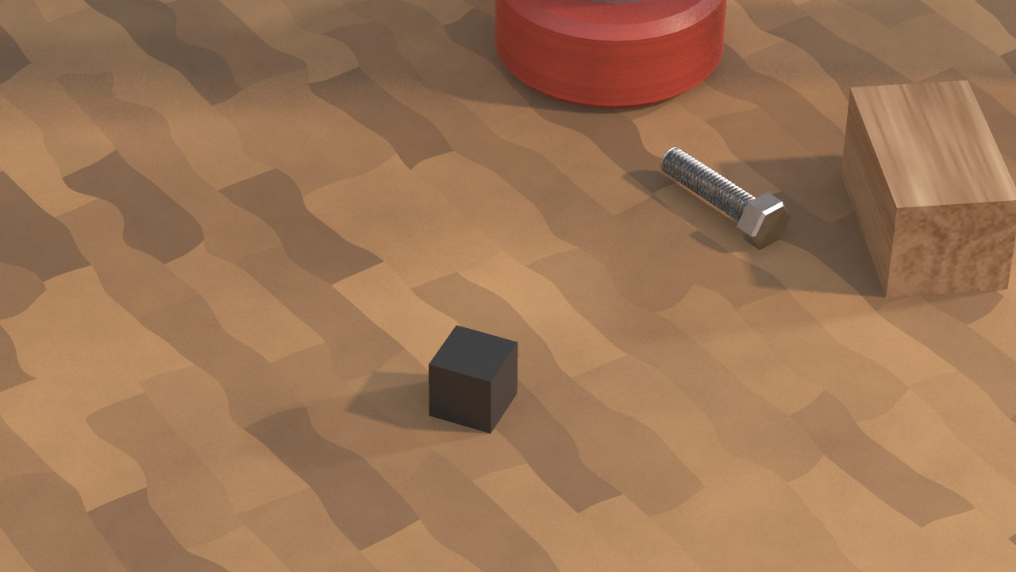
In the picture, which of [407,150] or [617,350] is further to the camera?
[407,150]

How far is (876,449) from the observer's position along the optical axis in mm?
819

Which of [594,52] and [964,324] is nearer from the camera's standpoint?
[964,324]

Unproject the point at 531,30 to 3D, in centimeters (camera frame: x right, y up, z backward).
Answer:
(0.8, 8.9, -94.9)

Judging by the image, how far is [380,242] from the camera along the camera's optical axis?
898 millimetres

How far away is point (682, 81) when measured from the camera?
3.142ft

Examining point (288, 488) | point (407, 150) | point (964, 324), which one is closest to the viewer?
point (288, 488)

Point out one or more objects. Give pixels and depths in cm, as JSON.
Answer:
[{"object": "block", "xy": [473, 379], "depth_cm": 81.3}]

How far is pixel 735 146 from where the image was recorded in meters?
0.942

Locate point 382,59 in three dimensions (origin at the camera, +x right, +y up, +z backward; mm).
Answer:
(-45, 81, -983)

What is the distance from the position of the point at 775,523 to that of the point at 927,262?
0.122 meters

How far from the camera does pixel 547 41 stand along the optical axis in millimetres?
946

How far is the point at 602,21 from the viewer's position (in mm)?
940

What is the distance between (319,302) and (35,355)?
0.091 m

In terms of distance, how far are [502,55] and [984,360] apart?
0.221 meters

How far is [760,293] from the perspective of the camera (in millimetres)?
878

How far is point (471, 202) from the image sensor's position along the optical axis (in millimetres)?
915

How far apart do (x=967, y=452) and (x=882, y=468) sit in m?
0.027
